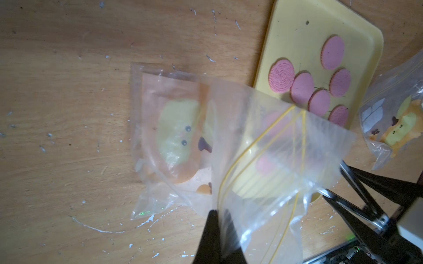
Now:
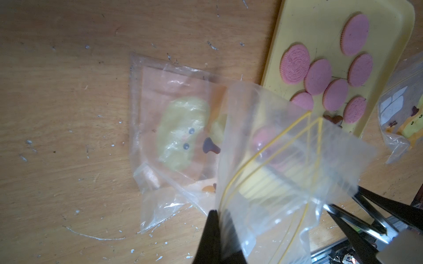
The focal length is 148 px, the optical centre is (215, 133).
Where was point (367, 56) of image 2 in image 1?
[345, 71]
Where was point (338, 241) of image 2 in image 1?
[332, 248]
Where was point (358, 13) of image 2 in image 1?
[334, 36]
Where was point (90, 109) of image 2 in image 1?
[104, 108]
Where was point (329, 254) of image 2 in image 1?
[324, 262]
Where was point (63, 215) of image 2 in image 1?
[70, 205]
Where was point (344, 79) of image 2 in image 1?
[326, 90]
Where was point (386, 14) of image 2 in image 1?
[359, 36]
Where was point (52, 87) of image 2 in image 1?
[75, 88]
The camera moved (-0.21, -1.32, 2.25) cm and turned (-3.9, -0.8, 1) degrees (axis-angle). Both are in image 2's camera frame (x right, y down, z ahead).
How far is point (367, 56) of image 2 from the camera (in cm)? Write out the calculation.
Match in image 1: (345, 71)
Lens distortion: small, but non-square pixels can throw off triangulation
Depth by eye ≈ 22.1 cm
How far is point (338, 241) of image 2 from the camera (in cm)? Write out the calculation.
Match in image 1: (332, 248)
Lens distortion: small, but non-square pixels can throw off triangulation
Depth by eye ≈ 44.1 cm
